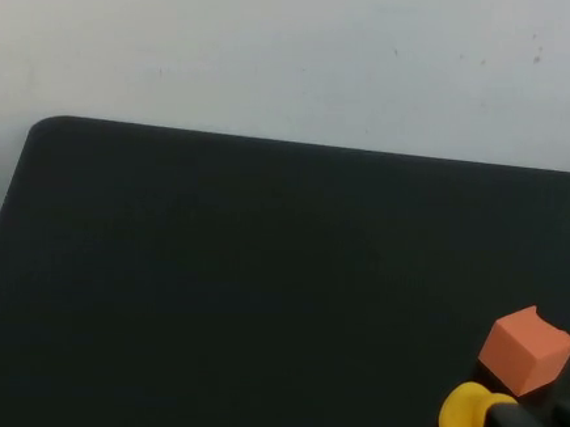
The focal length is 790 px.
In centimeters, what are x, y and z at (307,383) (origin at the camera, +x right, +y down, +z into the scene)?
(1.4, 10.8, 50.1)

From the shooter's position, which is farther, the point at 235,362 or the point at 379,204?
the point at 379,204

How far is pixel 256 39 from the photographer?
68.2cm

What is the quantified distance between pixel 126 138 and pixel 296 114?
154mm

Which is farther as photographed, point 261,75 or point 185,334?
point 261,75

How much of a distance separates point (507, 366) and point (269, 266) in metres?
0.18

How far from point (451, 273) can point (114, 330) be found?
0.864ft

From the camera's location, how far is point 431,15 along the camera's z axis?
0.68 metres

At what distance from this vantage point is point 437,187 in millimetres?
716

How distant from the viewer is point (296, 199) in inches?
26.23

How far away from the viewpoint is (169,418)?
459 millimetres

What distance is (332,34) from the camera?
0.68 metres

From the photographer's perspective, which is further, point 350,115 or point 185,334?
point 350,115

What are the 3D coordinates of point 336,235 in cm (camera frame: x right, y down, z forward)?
(4.1, 1.7, 63.4)

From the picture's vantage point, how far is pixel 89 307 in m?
0.52

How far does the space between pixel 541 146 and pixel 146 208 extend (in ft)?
1.23

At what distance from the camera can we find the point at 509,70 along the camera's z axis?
709 mm

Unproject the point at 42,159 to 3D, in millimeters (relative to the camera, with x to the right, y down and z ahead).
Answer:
(-200, -45, 655)

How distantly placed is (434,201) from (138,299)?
28.7 cm

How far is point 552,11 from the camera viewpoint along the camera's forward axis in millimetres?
679

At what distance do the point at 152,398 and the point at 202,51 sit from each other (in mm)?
331
